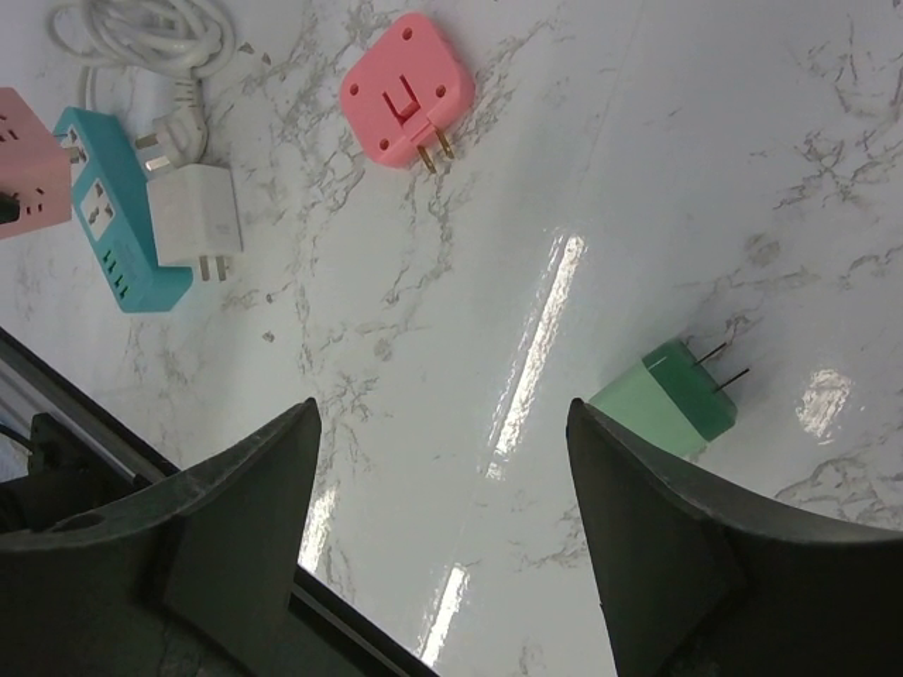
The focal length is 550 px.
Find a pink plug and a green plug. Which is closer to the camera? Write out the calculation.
Pink plug: pixel (409, 88), depth ≈ 27.7 cm
Green plug: pixel (669, 401), depth ≈ 21.7 cm
Depths: 21.7 < 27.7
Answer: green plug
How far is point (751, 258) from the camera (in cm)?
22.1
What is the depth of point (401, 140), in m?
0.279
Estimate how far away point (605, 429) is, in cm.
11.9
